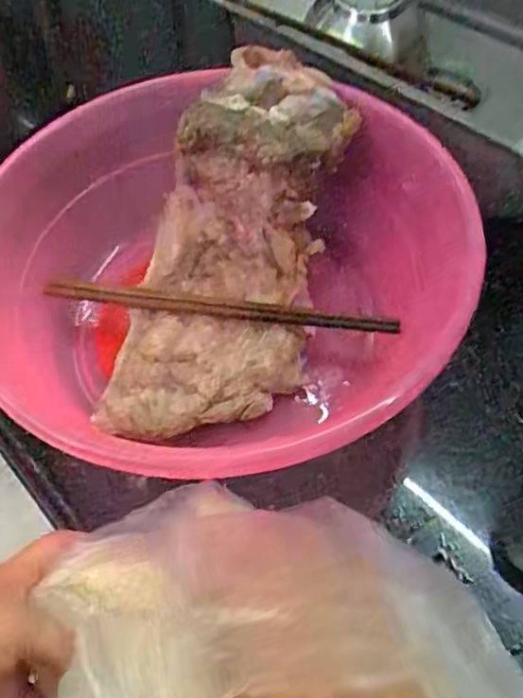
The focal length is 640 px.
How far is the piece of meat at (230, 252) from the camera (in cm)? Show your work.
Endpoints: (289, 51), (177, 436)
Physical span ≈ 27.0 cm
Apparent span = √((289 - 177)² + (436 - 51)²) = 401 px
Distance = focal length × physical span / apparent span = 640 × 27.0 / 401 = 43.1 cm
